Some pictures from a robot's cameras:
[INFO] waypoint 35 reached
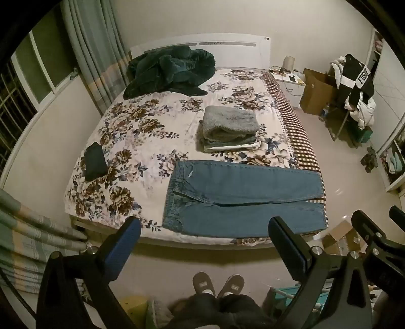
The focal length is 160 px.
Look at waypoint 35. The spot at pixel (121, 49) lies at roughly 123 cm from the camera.
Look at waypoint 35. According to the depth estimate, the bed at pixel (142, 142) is 90 cm from the camera.
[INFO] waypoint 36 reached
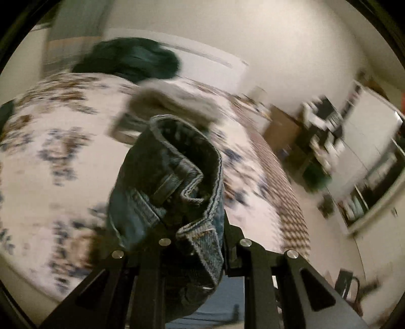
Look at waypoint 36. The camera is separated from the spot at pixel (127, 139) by 41 cm.
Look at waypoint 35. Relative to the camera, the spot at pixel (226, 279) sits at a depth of 82 cm.
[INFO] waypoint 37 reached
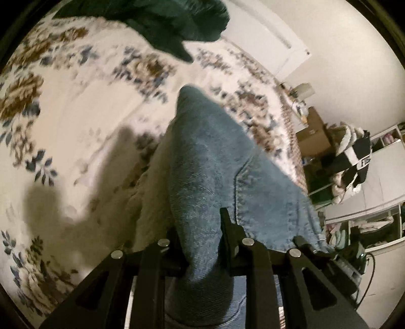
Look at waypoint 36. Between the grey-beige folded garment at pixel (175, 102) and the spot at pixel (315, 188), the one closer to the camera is the grey-beige folded garment at pixel (175, 102).
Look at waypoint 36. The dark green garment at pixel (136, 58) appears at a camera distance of 83 cm.
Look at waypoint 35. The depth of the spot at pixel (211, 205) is 68 cm.
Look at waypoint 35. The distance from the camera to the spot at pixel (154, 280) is 84 cm.
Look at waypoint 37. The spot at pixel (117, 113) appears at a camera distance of 24 cm.
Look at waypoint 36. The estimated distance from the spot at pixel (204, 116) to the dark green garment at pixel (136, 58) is 88 cm.
